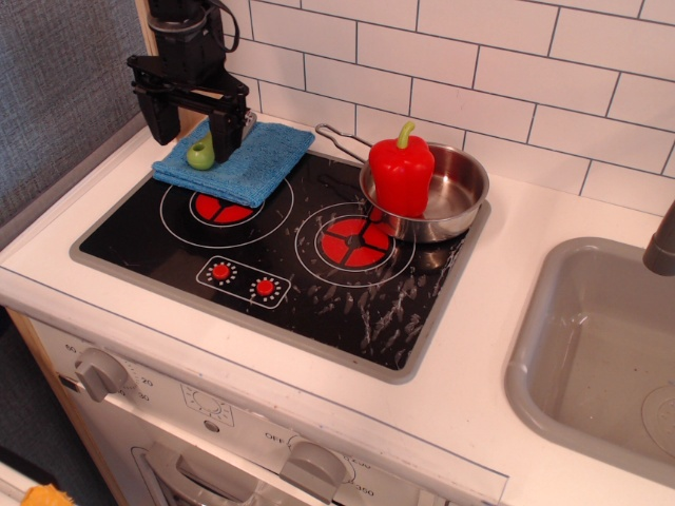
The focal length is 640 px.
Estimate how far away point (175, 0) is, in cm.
42.2
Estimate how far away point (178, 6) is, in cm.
42.5
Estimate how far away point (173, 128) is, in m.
0.528
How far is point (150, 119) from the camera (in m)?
0.505
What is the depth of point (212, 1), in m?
0.463
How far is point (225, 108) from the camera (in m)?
0.471
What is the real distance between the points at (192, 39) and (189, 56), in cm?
1.2
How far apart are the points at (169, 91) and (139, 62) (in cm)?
2.9
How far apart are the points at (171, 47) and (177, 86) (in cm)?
3.0
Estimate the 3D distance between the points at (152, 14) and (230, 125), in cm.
9.2
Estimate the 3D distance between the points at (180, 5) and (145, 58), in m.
0.079
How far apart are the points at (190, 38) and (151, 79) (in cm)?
6.5
